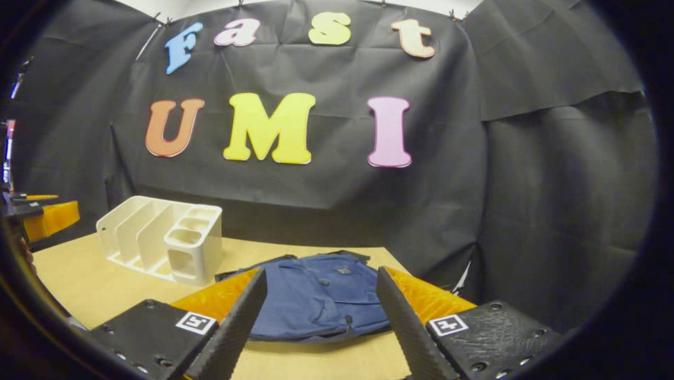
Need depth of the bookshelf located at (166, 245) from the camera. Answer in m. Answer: 0.390 meters
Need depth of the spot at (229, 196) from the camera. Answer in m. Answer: 0.800 meters
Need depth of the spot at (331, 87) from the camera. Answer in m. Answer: 0.813 meters
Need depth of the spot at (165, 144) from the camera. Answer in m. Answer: 0.773 meters
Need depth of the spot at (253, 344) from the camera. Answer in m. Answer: 0.296 meters
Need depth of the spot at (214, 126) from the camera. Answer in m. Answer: 0.798 meters
